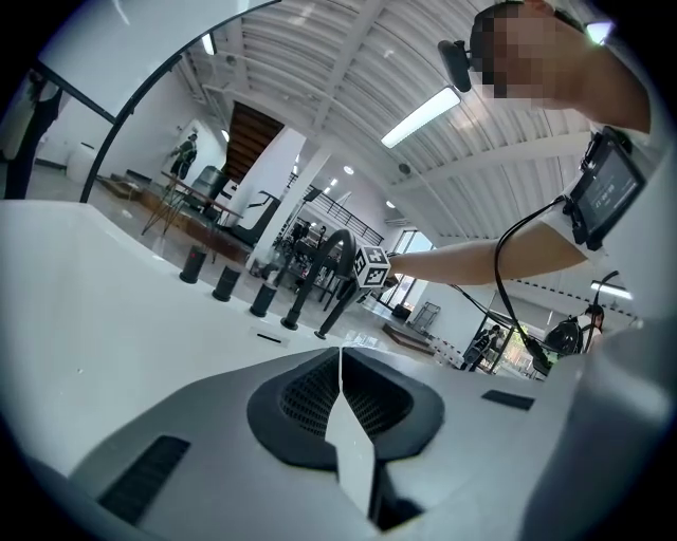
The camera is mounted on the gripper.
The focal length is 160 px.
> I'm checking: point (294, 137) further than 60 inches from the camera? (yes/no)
yes
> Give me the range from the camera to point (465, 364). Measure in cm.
320.6 centimetres
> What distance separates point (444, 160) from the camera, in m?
1.814 metres
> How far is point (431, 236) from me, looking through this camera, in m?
3.722 metres
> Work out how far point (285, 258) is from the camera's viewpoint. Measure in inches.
117.3 inches
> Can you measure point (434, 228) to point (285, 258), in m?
3.635 metres
